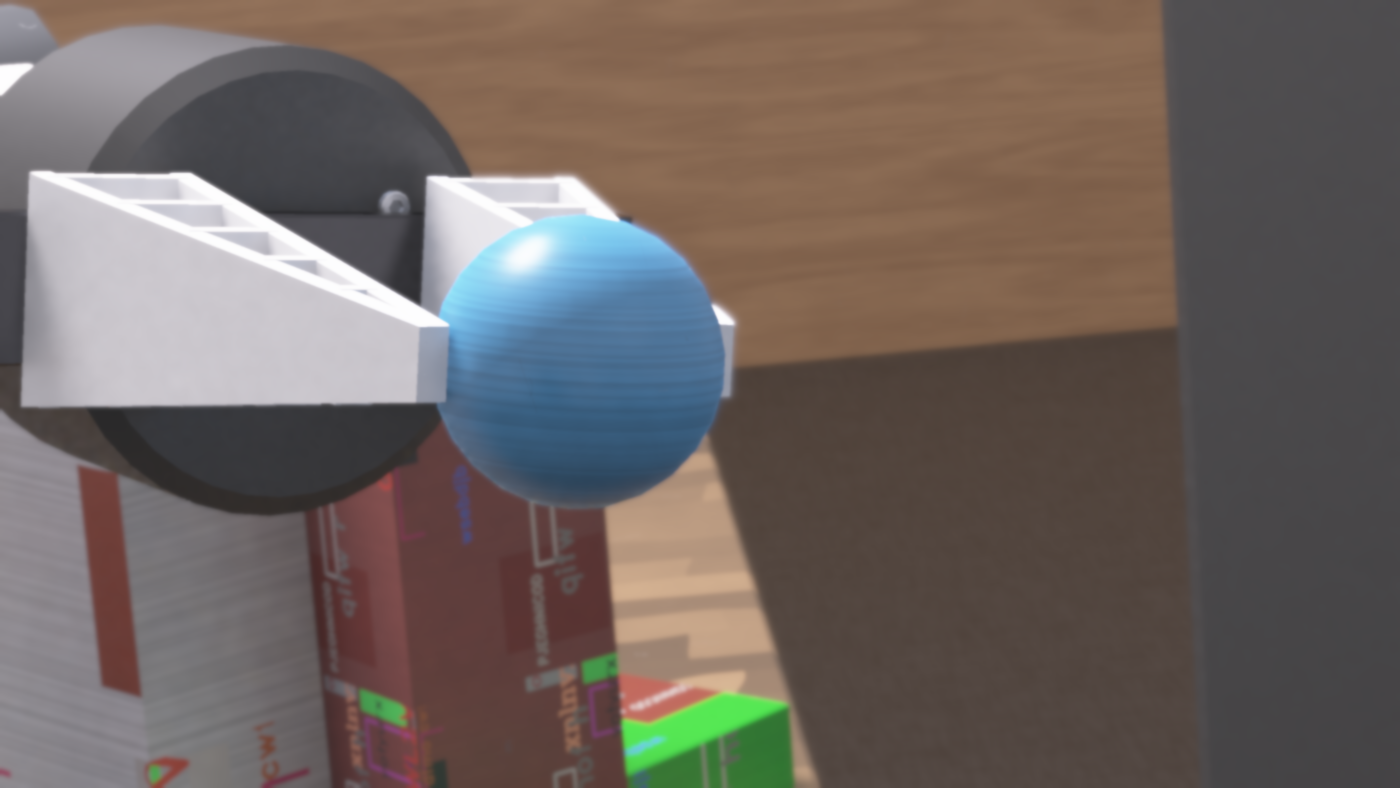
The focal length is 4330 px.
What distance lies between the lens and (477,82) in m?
4.59

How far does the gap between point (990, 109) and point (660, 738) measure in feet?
11.38

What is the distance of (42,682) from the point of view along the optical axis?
3.655 feet

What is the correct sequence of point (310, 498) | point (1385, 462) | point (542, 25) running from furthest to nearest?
point (542, 25), point (1385, 462), point (310, 498)

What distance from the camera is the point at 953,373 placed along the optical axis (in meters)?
4.58

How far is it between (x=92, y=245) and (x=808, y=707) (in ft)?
9.46

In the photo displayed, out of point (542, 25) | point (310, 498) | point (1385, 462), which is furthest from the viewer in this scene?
point (542, 25)

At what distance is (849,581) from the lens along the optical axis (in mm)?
3839

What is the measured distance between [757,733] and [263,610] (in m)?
0.19

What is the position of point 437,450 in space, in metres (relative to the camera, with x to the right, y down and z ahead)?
(-0.066, 0.014, 1.083)

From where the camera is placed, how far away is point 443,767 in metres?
1.10

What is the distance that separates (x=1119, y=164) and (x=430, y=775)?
3637mm

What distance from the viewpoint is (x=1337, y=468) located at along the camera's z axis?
2441 mm

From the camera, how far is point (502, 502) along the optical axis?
3.597ft

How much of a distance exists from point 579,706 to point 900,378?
3471mm

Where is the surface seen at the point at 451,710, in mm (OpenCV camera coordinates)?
(-63, 80, 1096)

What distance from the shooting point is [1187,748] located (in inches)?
130.65

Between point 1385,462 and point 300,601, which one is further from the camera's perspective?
point 1385,462

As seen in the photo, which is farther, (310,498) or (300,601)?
(300,601)

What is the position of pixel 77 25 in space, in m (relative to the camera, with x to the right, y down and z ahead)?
(-0.653, -0.386, 4.543)

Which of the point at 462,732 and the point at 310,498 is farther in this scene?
the point at 462,732

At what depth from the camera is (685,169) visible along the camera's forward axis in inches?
182.53

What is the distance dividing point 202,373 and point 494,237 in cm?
6.1
